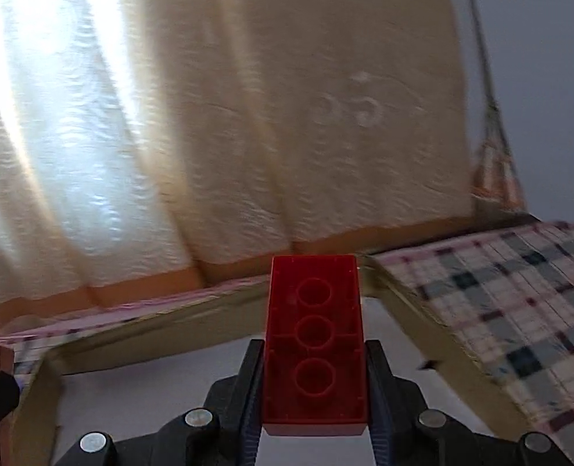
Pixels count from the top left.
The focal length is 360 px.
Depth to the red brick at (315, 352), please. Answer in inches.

4.1in

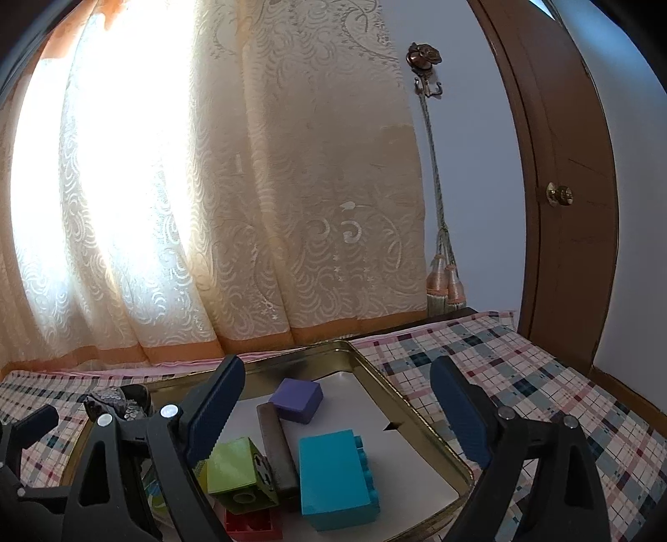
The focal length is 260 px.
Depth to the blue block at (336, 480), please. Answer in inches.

4.7in

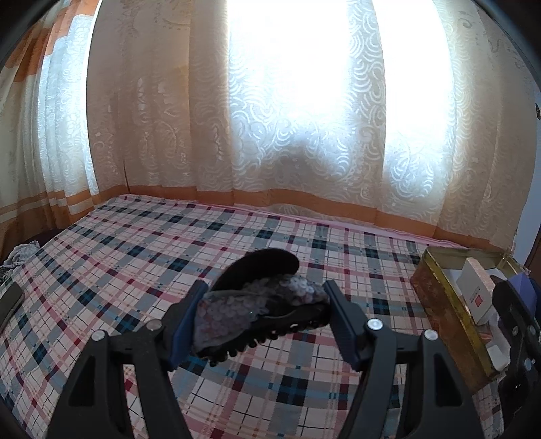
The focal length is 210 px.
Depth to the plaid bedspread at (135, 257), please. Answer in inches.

10.0in

